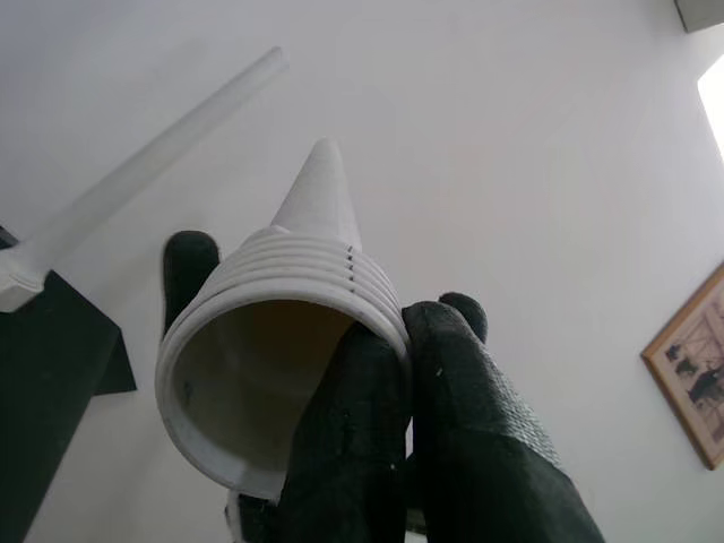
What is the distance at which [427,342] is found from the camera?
7.6 centimetres

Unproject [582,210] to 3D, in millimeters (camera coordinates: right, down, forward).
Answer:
(408, -114, 866)

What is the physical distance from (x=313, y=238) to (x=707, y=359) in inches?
47.40

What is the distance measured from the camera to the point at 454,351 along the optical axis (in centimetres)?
7.2

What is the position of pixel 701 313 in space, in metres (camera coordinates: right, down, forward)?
(0.716, 0.089, 0.977)

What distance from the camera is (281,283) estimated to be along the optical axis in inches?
2.95

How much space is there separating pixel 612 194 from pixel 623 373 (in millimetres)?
372

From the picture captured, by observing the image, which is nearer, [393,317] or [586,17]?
[393,317]

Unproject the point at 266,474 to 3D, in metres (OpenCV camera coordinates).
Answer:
(-0.019, 0.040, 0.090)

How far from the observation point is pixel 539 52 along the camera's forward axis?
0.815 m

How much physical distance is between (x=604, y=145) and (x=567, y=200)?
132 mm

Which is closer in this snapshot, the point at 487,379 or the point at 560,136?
the point at 487,379

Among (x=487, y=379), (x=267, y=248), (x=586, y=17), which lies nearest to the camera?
(x=487, y=379)

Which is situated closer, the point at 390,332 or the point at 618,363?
the point at 390,332

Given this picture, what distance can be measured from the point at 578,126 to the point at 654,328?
458 mm

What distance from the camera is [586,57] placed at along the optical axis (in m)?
0.837

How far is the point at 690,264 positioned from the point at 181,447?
3.769 ft

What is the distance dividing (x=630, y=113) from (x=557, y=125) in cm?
16.7

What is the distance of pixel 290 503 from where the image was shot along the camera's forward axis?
63 millimetres

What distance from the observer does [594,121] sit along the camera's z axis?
2.808 feet

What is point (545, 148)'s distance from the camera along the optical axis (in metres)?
0.835

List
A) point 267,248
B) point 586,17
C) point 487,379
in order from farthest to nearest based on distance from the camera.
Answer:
point 586,17 > point 267,248 > point 487,379

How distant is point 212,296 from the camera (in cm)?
7.5
